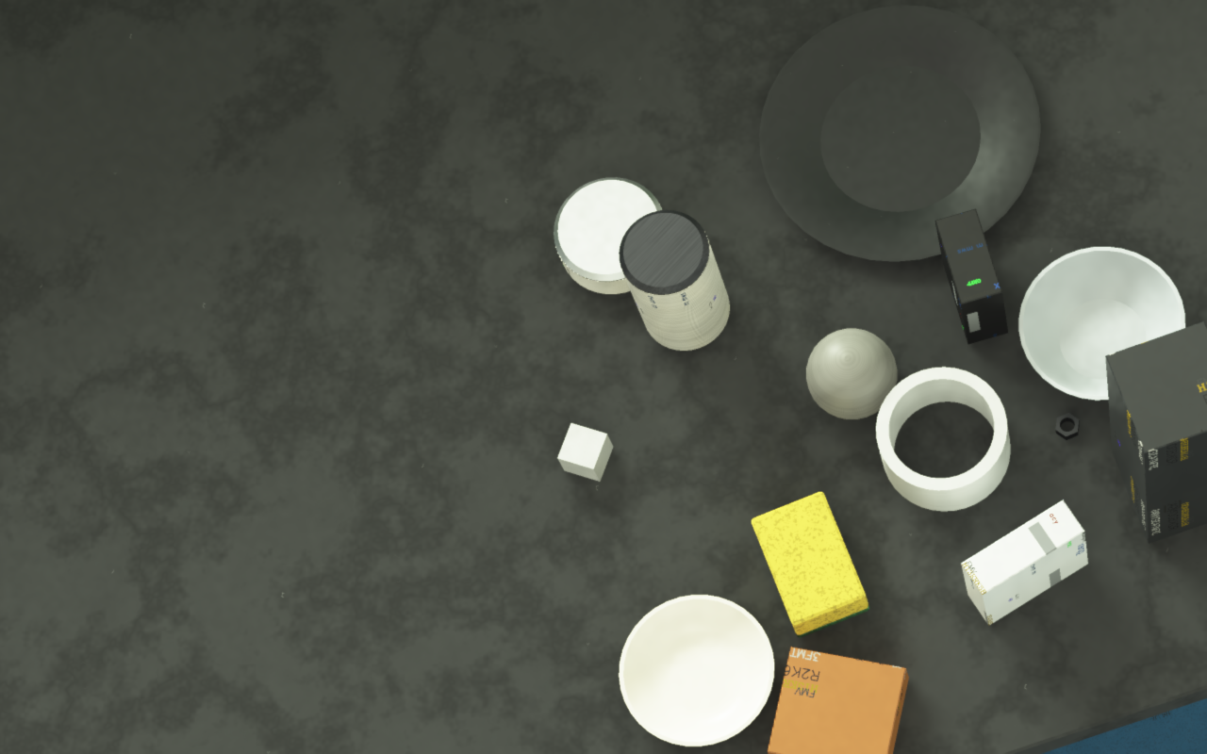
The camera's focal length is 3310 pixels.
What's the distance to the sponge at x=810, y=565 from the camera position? I'd say 237 centimetres.
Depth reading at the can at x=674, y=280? Close to 237 centimetres.
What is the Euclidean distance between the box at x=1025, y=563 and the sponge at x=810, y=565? ~16 centimetres
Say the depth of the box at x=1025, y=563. Approximately 230 centimetres.
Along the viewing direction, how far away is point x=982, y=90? 251 centimetres.
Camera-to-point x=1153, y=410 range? 220 centimetres.
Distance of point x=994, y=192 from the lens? Depth: 247 centimetres.
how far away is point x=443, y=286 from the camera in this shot Depth: 254 centimetres.
